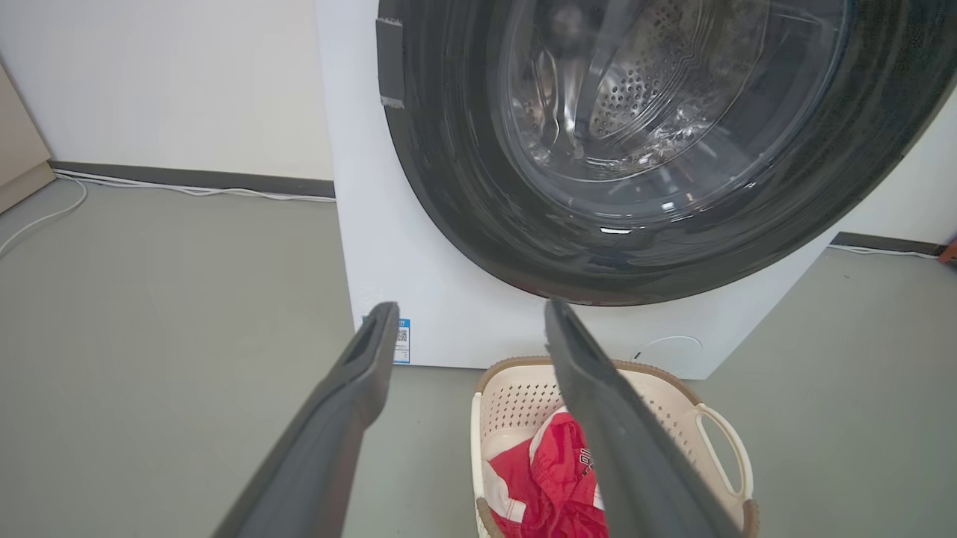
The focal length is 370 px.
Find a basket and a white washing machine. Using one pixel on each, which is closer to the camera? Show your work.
Basket: pixel (517, 398), depth ≈ 50.1 cm
White washing machine: pixel (609, 154), depth ≈ 41.4 cm
Compare the depths: 41.4 < 50.1
Answer: white washing machine
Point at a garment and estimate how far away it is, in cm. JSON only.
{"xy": [543, 495], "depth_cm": 43.2}
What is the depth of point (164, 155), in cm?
88.1
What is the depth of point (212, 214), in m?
0.867
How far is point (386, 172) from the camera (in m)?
0.391
